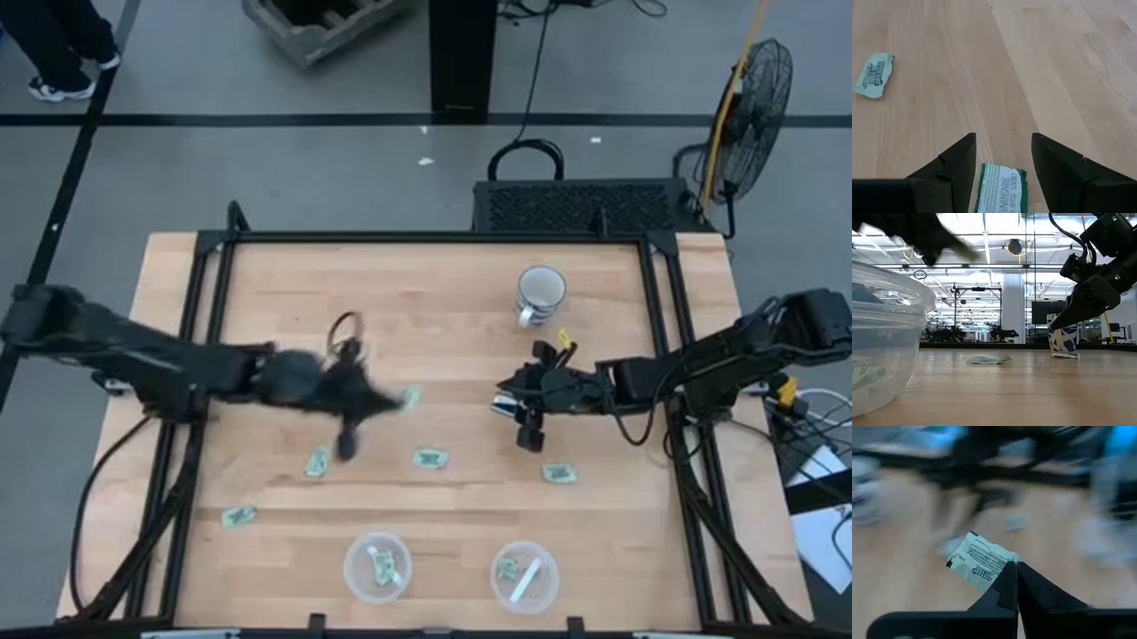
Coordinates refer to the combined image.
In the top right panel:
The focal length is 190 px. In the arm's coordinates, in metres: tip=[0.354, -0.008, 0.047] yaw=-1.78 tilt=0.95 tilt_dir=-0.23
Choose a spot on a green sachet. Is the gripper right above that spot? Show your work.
Green sachet: pixel (1001, 186)
Spot straight below the gripper: (996, 168)
Offset right in the image ~ 0.004 m
Offset up in the image ~ -0.013 m
Image right, in the arm's axes = (cos(yaw), sin(yaw)) = (cos(-1.78), sin(-1.78)) = (-0.208, -0.978)
Image up, in the arm's axes = (-sin(yaw), cos(yaw)) = (0.978, -0.208)
Move = offset right * image right + offset up * image up = 0.004 * (-0.208, -0.978) + (-0.013) * (0.978, -0.208) = (-0.014, -0.001) m
Target = tip + move = (0.354, -0.008) + (-0.014, -0.001) = (0.340, -0.009) m
Length of the move = sqrt((-0.014)**2 + (-0.001)**2) = 0.014 m
Lined up (within 0.02 m)? 0.014 < 0.02, so yes
